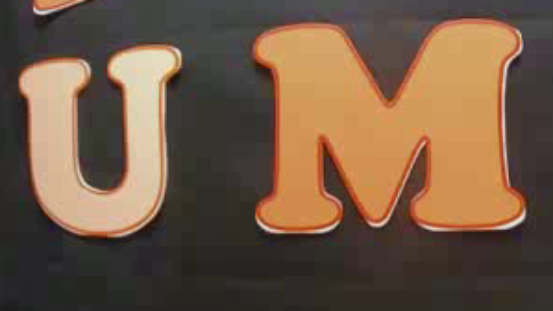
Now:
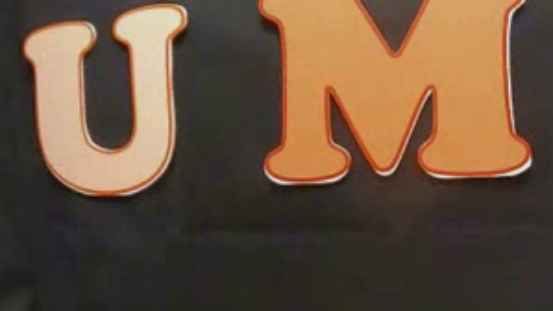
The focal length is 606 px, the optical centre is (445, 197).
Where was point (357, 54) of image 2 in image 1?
[352, 103]
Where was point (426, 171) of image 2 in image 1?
[418, 223]
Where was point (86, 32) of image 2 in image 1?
[80, 70]
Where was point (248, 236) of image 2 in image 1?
[240, 280]
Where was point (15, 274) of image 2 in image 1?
[5, 309]
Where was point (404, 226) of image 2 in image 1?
[397, 274]
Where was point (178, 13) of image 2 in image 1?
[172, 55]
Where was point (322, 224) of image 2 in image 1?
[314, 270]
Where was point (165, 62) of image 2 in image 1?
[158, 104]
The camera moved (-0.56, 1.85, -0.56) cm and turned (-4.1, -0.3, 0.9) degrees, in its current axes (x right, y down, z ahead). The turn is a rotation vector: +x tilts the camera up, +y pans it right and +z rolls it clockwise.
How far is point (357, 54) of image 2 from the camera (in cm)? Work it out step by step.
Same point in image 1: (352, 103)
Lens distortion: too large to triangulate
Depth ≈ 77.1 cm
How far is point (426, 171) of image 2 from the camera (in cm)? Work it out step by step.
Same point in image 1: (418, 223)
Lens distortion: small
Without the rotation = (418, 223) rotated by (4.1, 0.3, -0.9) degrees = (421, 180)
Parallax in y = 180 − 171 = 9 px, too small to triangulate
Depth ≈ 78.8 cm
